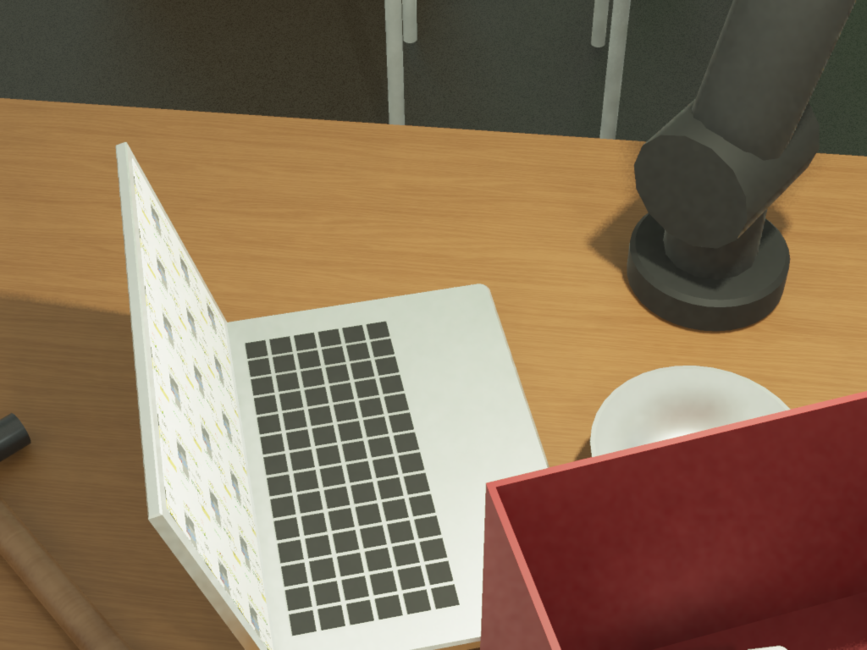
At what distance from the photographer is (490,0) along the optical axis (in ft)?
9.739

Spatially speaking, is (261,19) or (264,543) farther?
(261,19)

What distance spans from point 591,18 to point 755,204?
1983 mm

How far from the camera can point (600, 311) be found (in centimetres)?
113.2

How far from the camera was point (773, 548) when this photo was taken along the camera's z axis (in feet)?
2.846

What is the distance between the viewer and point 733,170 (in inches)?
39.21

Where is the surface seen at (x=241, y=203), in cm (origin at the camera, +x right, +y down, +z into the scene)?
(-16.6, -10.5, 122.3)

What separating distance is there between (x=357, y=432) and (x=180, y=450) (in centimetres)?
21.8

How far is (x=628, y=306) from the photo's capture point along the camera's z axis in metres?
1.135

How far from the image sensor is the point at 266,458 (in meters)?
1.015

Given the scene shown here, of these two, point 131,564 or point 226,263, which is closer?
point 131,564

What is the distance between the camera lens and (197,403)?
918 mm

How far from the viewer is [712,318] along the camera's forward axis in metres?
1.100

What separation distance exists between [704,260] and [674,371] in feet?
0.387

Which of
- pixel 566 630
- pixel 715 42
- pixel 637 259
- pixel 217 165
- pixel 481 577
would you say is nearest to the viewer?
pixel 566 630

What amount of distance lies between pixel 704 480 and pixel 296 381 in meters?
0.377

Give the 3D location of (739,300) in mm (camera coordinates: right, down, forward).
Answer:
(236, -19, 1092)
